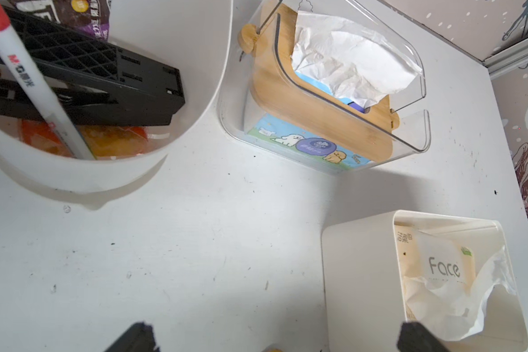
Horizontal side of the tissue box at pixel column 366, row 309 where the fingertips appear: left
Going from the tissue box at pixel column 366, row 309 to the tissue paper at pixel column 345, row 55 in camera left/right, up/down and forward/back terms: 1.8 centimetres to the left, 20.4 centimetres up and 0.2 centimetres forward.
